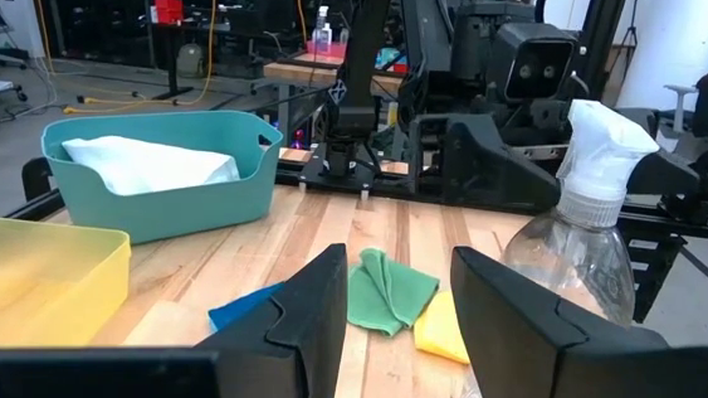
sensor-to-pixel (16, 396) distance:
3.7 cm
further back: pixel (186, 161) or pixel (586, 145):
pixel (186, 161)
how much farther pixel (136, 40) is than pixel (356, 362):
444.3 cm
measured depth of pixel (567, 203):
22.3 cm
pixel (143, 210) observed depth:
52.9 cm
pixel (567, 203) / pixel (356, 362) distance:
26.2 cm
pixel (143, 210) ↔ pixel (586, 145) distance:
50.5 cm
